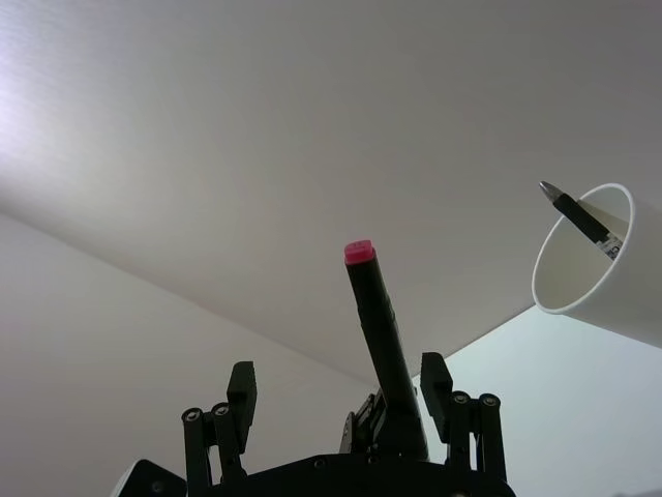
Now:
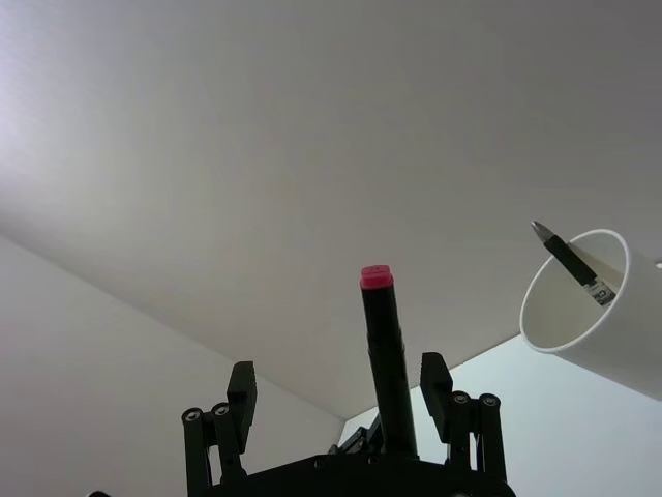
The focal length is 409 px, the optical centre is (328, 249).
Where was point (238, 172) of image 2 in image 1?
[253, 155]
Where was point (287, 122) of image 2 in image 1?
[292, 102]
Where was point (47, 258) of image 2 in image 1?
[94, 250]
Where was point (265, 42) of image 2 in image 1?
[262, 25]
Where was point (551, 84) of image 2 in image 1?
[553, 35]
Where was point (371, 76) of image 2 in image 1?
[368, 47]
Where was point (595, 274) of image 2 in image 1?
[607, 231]
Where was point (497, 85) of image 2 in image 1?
[495, 43]
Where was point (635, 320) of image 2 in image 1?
[641, 275]
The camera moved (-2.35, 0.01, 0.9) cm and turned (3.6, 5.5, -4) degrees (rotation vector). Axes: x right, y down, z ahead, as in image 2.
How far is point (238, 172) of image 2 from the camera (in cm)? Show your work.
Match in image 1: (253, 155)
Lens distortion: small
With the camera's turn undone = (253, 155) rotated by (-3.6, -5.5, 4) degrees = (219, 174)
Parallax in x = 219 - 238 = -19 px
Pixels from centre = 219 - 328 = -109 px
Depth = (focal length · move right - pixels from centre · move ahead) / parallax = (409 · (-2.35) - (-109) · 0.9) / (-19) = (-961.15 - (-98.1)) / (-19) = -863.05 / (-19) = 45.4 cm
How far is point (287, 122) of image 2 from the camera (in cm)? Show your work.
Match in image 1: (292, 102)
Lens distortion: small
With the camera's turn undone = (292, 102) rotated by (-3.6, -5.5, 4) degrees = (263, 125)
Parallax in x = 263 - 287 = -24 px
Pixels from centre = 263 - 328 = -65 px
Depth = (focal length · move right - pixels from centre · move ahead) / parallax = (409 · (-2.35) - (-65) · 0.9) / (-24) = (-961.15 - (-58.5)) / (-24) = -902.65 / (-24) = 37.6 cm
